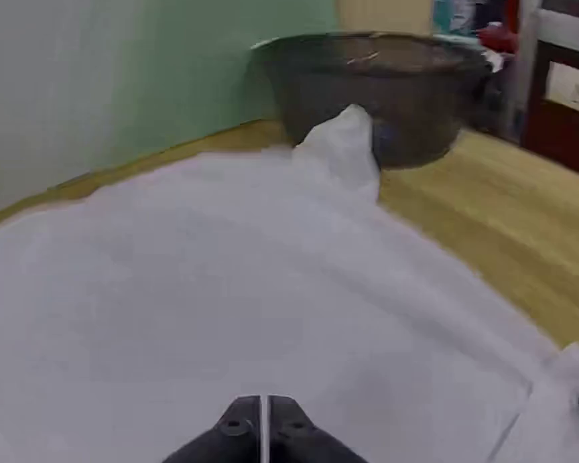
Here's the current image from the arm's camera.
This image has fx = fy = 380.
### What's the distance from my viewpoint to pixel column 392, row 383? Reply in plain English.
Pixel column 392, row 383 sits about 26 cm away.

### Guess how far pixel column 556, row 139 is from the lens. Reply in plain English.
102 cm or so.

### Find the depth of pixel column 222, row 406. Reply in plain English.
Roughly 24 cm from the viewpoint.

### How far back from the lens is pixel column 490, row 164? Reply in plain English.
Roughly 53 cm from the viewpoint.

